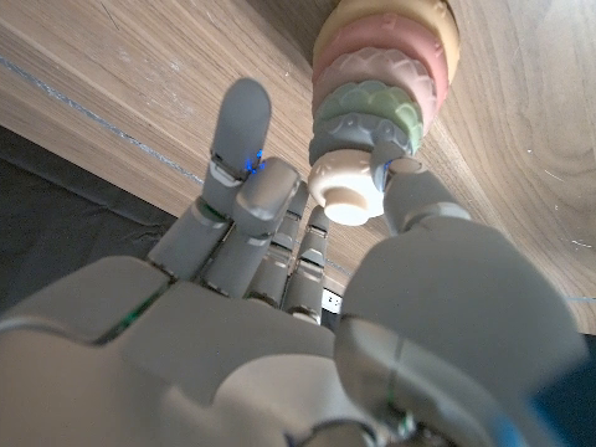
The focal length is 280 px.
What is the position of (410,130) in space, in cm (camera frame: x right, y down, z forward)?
(5.9, -4.5, 15.2)

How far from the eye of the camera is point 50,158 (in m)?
0.52

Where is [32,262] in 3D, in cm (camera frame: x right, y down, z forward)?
(-48.6, 6.7, 48.1)

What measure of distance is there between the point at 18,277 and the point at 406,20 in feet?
2.18

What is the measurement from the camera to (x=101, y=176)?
1.862ft

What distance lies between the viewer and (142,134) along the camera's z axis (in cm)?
37.9

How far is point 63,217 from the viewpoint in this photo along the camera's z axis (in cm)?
52.1

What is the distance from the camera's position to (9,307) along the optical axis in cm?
45.1

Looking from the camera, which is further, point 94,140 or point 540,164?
point 94,140

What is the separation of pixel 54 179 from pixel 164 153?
296 mm

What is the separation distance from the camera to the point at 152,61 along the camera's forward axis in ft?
0.85

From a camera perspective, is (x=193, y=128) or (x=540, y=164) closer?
(x=540, y=164)

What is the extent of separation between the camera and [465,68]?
0.19 m

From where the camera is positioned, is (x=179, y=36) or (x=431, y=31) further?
(x=179, y=36)

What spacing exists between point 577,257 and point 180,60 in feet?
1.61

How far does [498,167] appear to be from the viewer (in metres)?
0.26

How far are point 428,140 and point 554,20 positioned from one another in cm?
10.2
